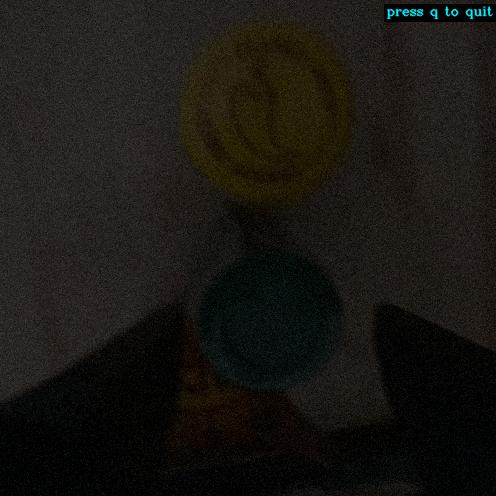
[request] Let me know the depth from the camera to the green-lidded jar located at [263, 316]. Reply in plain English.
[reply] From the lens, the green-lidded jar located at [263, 316] is about 129 mm away.
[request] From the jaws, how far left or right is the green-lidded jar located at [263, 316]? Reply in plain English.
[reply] I need to move sideways to line up with the green-lidded jar located at [263, 316], and the move is 3 mm left.
